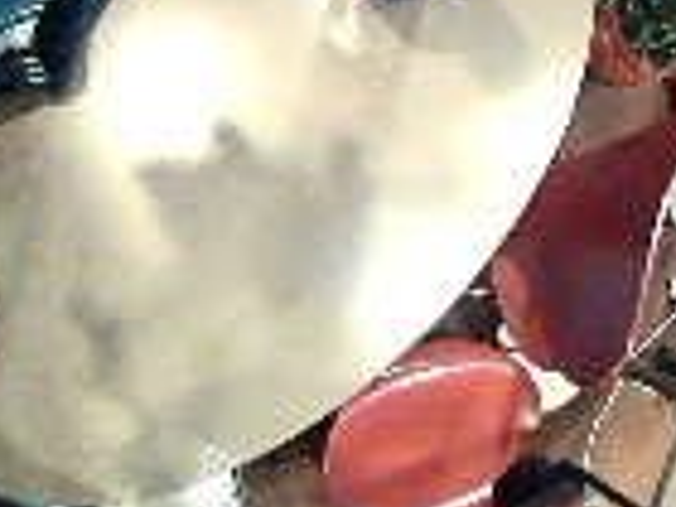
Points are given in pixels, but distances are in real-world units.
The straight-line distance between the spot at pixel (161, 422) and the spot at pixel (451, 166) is 0.251 meters.
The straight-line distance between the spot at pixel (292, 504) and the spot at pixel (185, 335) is 1.440 meters.
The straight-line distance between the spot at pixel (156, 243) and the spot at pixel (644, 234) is 0.425 meters.
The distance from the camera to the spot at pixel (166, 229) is 0.210 meters.
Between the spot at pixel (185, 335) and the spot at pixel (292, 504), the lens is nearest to the spot at pixel (185, 335).
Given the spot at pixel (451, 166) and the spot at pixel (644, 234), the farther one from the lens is the spot at pixel (644, 234).
